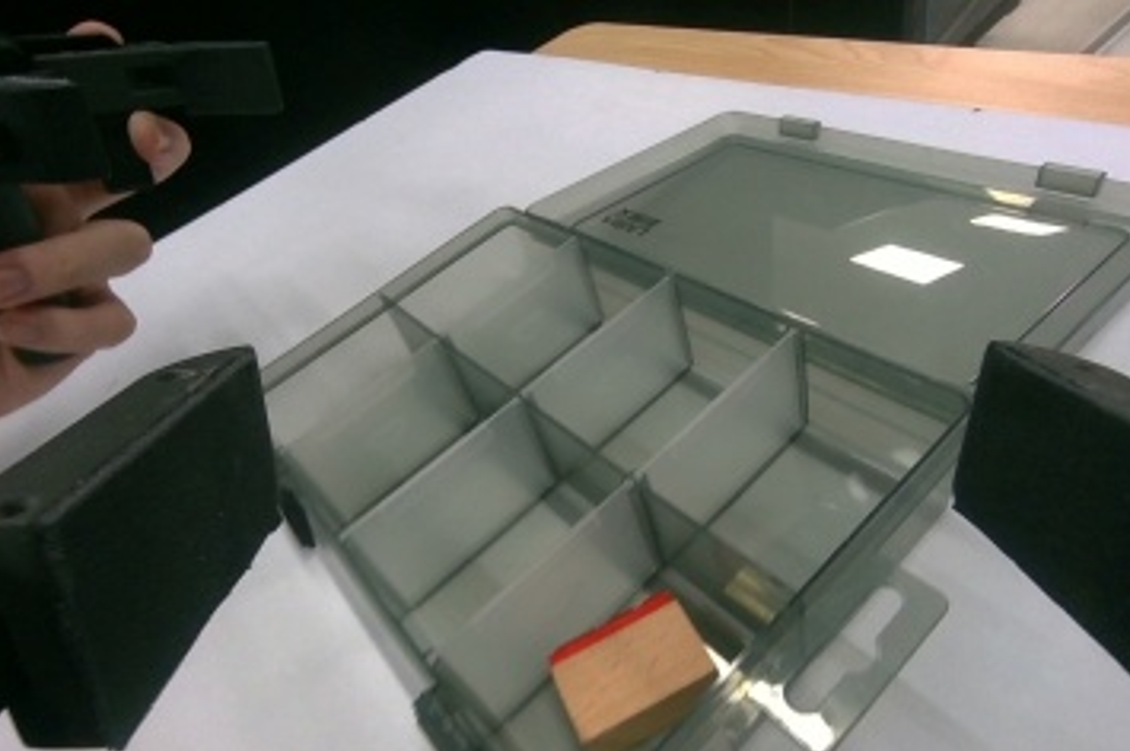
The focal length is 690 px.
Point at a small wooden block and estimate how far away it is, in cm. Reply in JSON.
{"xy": [635, 673], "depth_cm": 16.0}
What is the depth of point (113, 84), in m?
0.244
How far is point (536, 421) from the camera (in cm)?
20.4
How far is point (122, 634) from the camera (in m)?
0.061
